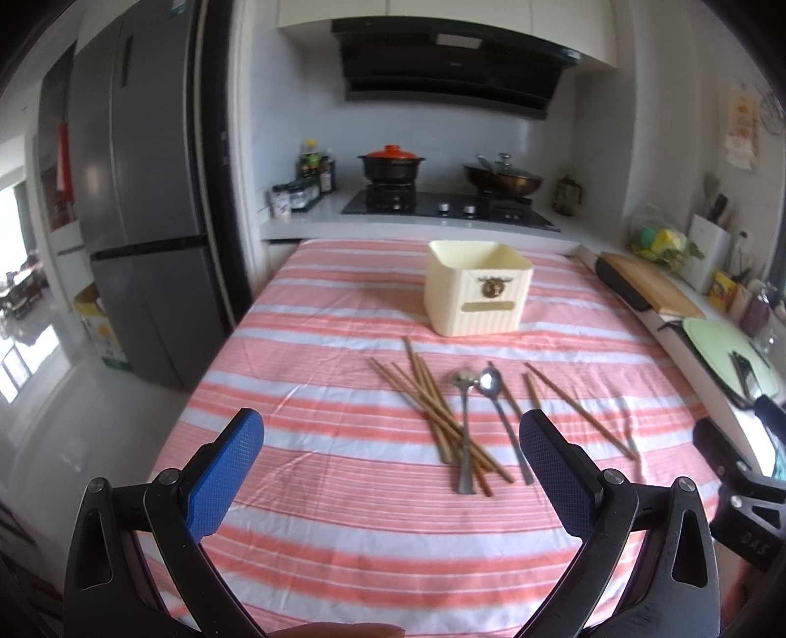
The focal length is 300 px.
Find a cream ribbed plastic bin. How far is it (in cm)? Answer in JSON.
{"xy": [476, 282], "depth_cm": 44.3}
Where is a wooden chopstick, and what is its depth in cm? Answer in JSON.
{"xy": [566, 397], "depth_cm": 38.1}
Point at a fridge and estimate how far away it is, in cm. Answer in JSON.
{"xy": [154, 209], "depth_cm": 74.9}
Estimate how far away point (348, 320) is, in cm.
52.8
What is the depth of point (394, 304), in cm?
57.6
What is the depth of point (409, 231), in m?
0.850
